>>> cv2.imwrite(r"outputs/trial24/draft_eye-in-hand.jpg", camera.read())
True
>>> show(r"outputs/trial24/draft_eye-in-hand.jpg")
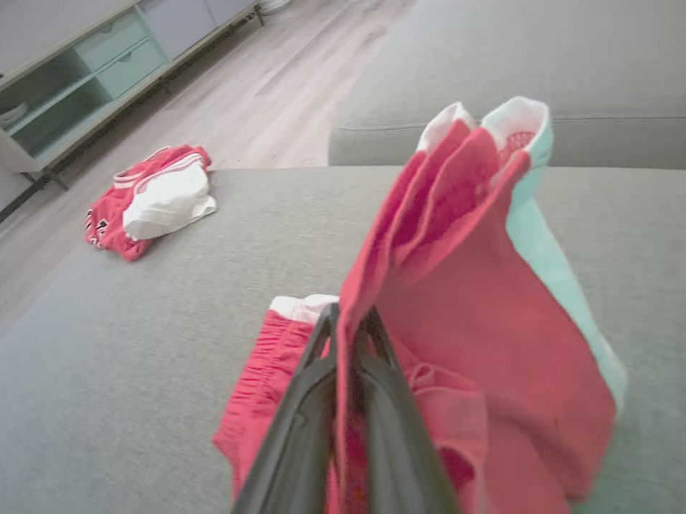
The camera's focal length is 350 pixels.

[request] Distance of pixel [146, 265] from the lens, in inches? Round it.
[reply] 15 inches
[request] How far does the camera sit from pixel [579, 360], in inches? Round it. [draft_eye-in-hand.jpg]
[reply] 5 inches
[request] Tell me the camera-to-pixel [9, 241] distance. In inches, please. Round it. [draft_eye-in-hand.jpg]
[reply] 64 inches
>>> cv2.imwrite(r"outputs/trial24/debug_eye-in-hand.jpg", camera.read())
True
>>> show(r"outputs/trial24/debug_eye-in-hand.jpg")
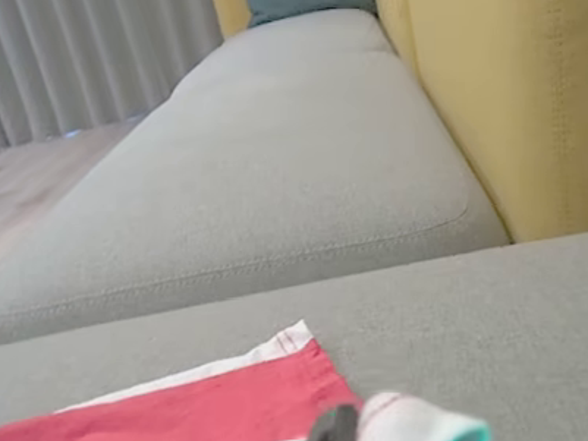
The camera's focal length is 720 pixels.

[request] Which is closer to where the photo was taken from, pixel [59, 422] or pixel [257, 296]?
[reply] Pixel [59, 422]
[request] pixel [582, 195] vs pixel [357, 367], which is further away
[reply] Pixel [582, 195]
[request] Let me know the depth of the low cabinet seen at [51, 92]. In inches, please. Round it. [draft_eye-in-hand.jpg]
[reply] 73 inches
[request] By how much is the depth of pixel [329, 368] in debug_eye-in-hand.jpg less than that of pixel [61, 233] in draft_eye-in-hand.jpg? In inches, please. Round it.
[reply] 45 inches
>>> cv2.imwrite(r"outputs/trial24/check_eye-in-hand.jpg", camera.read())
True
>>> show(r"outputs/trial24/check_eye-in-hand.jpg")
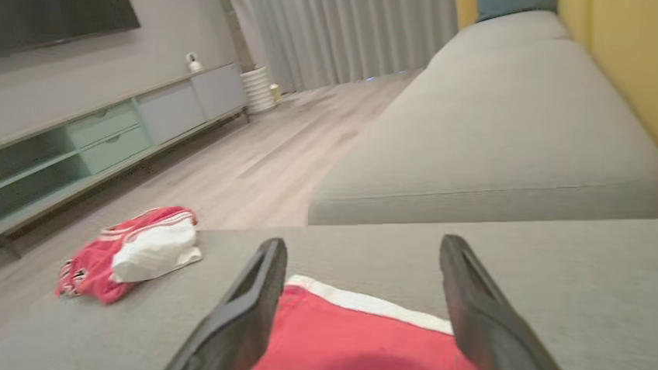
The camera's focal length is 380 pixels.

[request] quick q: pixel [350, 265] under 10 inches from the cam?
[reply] No
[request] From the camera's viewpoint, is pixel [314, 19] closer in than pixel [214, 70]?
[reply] No
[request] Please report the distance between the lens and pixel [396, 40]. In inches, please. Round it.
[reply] 146 inches
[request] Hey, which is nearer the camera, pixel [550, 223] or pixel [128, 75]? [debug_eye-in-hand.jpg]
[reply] Pixel [550, 223]
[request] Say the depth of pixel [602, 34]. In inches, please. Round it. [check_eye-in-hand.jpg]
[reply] 41 inches
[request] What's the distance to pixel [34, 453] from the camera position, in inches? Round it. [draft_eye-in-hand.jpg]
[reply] 10 inches
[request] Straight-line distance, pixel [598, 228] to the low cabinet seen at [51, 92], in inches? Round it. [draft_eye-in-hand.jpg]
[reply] 98 inches
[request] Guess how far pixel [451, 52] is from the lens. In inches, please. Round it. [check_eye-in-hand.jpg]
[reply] 63 inches
